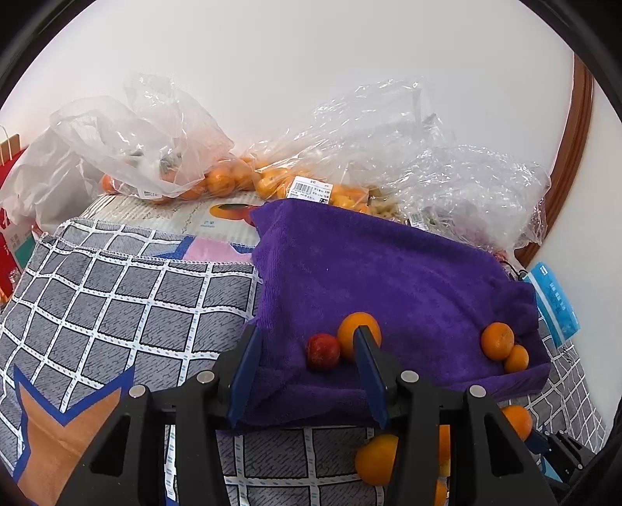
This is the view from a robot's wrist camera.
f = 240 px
1. Looking at this photo, what's the depth of the grey checked cloth at x=116, y=304?
[a] 25.3 cm
[b] 14.7 cm
[b]
2. Looking at this photo, what's the depth of point x=236, y=86?
[a] 96.3 cm
[b] 14.8 cm
[c] 51.6 cm
[d] 27.6 cm
[d]
3. Looking at this photo, what's the depth of the purple towel at x=388, y=272?
[a] 16.4 cm
[b] 25.0 cm
[c] 10.8 cm
[b]
4. Looking at this photo, what's the depth of the small red fruit at x=322, y=350?
[a] 30.0 cm
[b] 14.3 cm
[c] 20.7 cm
[b]
5. Looking at this photo, what's the depth of point x=404, y=289?
[a] 23.6 cm
[b] 6.4 cm
[c] 12.3 cm
[a]
